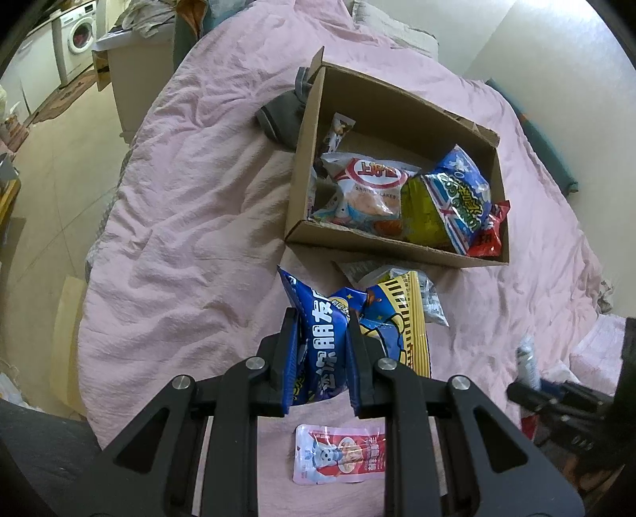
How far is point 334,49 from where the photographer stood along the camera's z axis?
1.923 ft

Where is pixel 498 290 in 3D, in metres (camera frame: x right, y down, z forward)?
(0.308, 0.061, 0.338)

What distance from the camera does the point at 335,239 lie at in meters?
0.223

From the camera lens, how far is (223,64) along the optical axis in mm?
306

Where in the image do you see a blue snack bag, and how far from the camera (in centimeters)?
(318,350), 9.9 centimeters

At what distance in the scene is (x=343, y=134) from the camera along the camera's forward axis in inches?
11.21

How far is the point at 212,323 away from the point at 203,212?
0.118 metres

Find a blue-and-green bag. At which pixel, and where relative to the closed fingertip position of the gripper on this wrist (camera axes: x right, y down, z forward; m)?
(449, 198), offset (0.144, -0.097, 0.108)

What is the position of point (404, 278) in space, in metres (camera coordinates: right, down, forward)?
(0.051, 0.014, 0.141)

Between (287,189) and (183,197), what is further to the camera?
(287,189)

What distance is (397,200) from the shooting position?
24.7cm

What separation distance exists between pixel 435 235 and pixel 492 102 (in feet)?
3.687

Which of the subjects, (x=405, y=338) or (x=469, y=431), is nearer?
(x=469, y=431)

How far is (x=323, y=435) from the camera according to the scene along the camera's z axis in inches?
6.93

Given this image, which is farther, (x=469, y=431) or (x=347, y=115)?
(x=347, y=115)

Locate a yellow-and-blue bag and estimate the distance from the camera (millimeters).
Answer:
(402,318), 127 millimeters

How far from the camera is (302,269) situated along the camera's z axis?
0.821 ft

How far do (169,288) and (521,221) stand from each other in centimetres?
71.9

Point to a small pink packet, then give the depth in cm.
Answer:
(341, 453), 16.5 cm

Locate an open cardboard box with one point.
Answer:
(301, 167)

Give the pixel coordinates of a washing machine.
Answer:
(80,35)

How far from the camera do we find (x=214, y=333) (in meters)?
0.198
